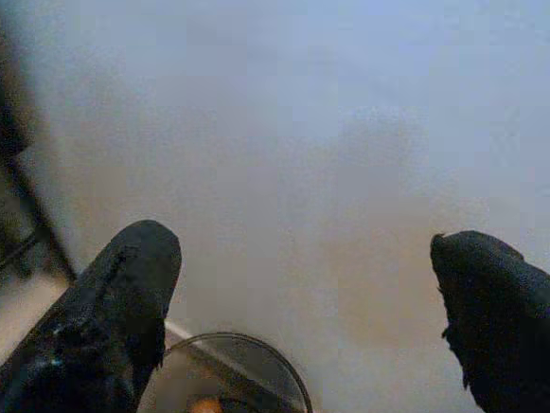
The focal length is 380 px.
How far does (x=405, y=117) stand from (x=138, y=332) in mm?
211

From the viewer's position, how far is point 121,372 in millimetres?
65

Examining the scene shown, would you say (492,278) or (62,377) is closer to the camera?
(62,377)

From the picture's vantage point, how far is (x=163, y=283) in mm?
85

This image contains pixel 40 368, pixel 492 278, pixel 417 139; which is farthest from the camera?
pixel 417 139

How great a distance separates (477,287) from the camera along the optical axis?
0.271 feet

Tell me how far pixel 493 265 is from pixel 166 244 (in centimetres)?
7.2

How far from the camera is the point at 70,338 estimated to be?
0.193 feet

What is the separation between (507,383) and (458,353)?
0.017m

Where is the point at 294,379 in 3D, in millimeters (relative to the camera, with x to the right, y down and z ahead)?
(29, 258, 577)

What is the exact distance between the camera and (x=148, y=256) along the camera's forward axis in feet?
0.269

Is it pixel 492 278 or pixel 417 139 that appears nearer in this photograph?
pixel 492 278

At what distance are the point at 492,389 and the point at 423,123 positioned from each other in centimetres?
18.5

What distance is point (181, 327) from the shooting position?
0.725 metres

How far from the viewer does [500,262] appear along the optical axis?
77 mm

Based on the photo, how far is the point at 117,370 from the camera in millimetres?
64

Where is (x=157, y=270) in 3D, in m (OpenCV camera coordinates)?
(-0.025, 0.014, 0.083)

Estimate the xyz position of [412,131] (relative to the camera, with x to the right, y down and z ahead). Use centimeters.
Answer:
(8.5, -4.7, 24.1)

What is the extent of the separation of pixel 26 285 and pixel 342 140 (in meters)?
0.831

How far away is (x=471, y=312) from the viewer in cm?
8.5

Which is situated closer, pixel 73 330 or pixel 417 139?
pixel 73 330

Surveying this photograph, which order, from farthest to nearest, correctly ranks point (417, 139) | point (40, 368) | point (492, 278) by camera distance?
point (417, 139)
point (492, 278)
point (40, 368)
